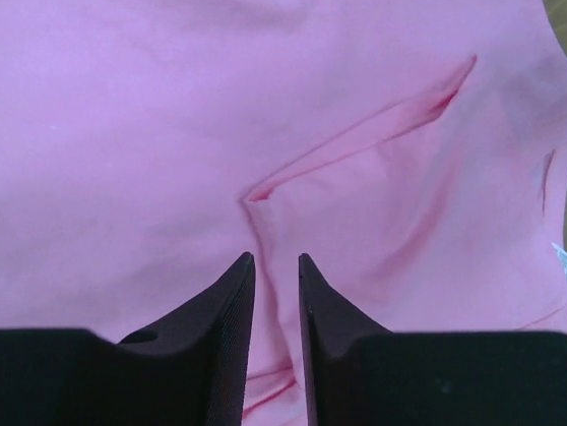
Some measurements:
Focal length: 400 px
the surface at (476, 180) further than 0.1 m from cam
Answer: yep
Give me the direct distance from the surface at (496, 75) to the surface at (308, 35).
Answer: 0.129 m
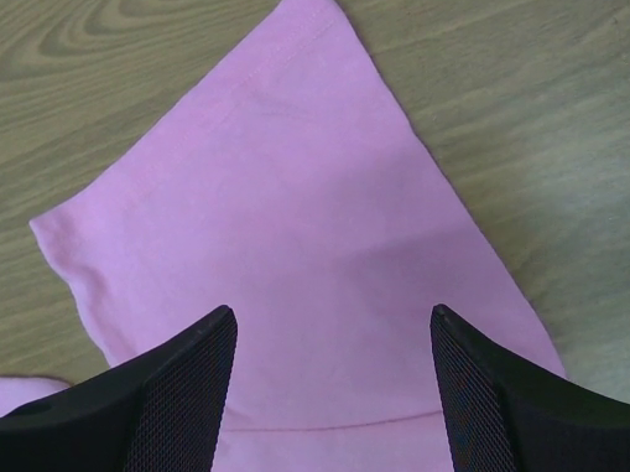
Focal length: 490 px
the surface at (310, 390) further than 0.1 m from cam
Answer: yep
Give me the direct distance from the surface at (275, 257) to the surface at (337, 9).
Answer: 0.105 m
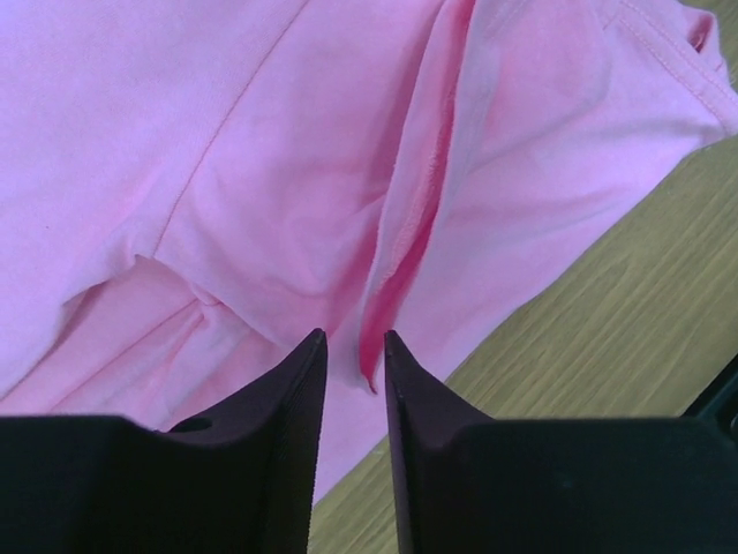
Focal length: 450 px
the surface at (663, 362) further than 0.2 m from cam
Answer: yep
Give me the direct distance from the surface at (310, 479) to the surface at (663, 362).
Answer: 0.233 m
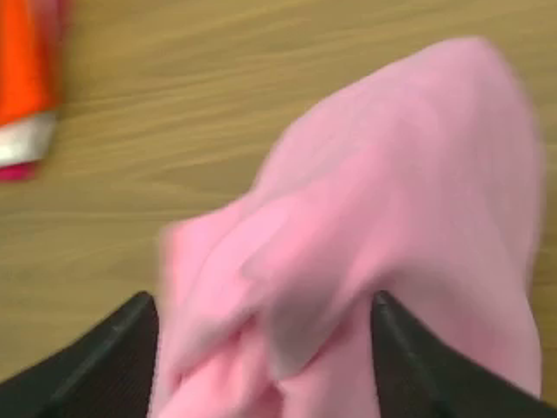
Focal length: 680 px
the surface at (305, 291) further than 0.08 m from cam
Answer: yep
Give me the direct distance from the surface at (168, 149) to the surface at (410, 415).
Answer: 0.464 m
